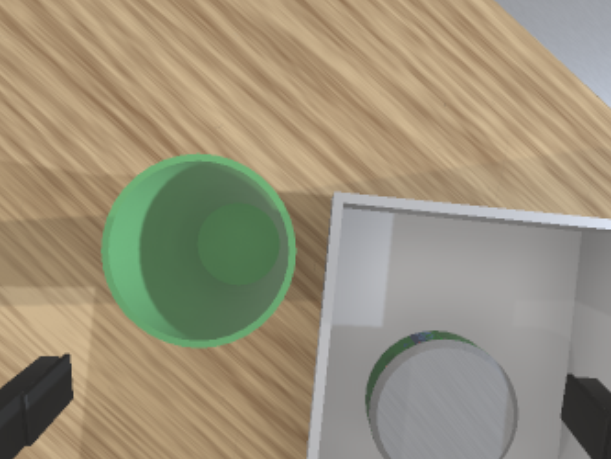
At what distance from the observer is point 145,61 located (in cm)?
34.5

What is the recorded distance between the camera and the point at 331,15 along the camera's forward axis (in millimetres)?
342

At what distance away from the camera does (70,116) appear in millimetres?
347

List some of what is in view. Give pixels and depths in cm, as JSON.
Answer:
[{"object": "bin", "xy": [538, 338], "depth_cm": 33.5}, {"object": "cup", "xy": [199, 250], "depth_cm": 34.0}, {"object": "can", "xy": [441, 410], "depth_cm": 30.2}]

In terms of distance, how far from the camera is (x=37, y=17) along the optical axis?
347 mm

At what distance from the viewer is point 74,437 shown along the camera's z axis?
34.6 centimetres

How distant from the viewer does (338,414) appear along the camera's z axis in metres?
0.338

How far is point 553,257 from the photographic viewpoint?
0.334 m

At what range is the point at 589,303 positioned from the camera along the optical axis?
1.032ft
